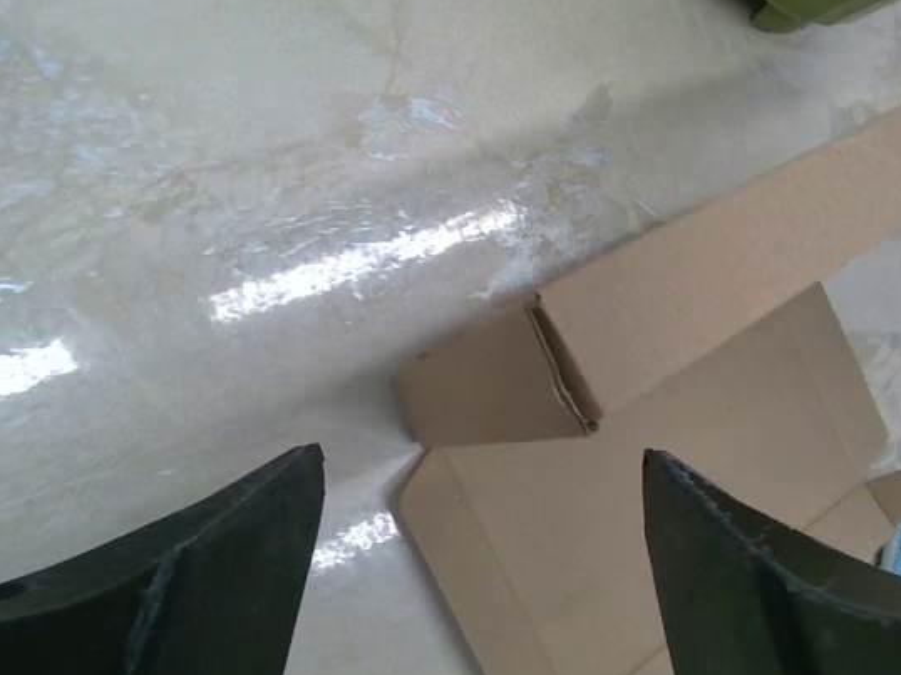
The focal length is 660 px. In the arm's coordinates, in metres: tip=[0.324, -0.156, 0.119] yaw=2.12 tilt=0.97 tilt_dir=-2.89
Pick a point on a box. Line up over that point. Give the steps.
Box: pixel (694, 344)
Spot straight below the gripper: (375, 434)
Offset right in the picture ≈ 0.040 m
Offset up in the picture ≈ 0.026 m
Picture right, in the arm's axes = (cos(yaw), sin(yaw)) = (cos(2.12), sin(2.12)) = (-0.522, 0.853)
Picture up, in the arm's axes = (-sin(yaw), cos(yaw)) = (-0.853, -0.522)
Move = offset right * picture right + offset up * picture up = 0.040 * (-0.522, 0.853) + 0.026 * (-0.853, -0.522) = (-0.043, 0.021) m
Goal = tip + move = (0.324, -0.156) + (-0.043, 0.021) = (0.281, -0.135) m
Length of the move = sqrt((-0.043)^2 + 0.021^2) = 0.048 m
Lined up before the move (within 0.02 m)? 0.048 >= 0.02, so no
